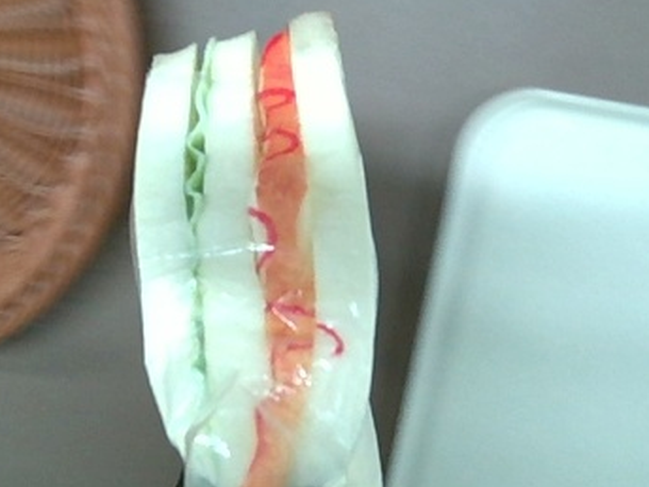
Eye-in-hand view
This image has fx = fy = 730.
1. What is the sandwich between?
The sandwich is between a brown woven basket on the left and a pale tray on the right.
2. Of the point at (x=491, y=59) and the sandwich located at (x=253, y=282), which has the smaller depth?
the sandwich located at (x=253, y=282)
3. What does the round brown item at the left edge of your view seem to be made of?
Woven wicker or a similar material
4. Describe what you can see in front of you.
A sandwich with white bread, a green leafy layer and an orange-red layer is in the middle of the view, wrapped in clear plastic. Part of a brown woven basket is on the left and part of a pale, round-cornered tray is on the right. The surface behind them is grey.
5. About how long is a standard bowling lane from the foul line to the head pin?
It is about 18 metres, or 60 feet, long.
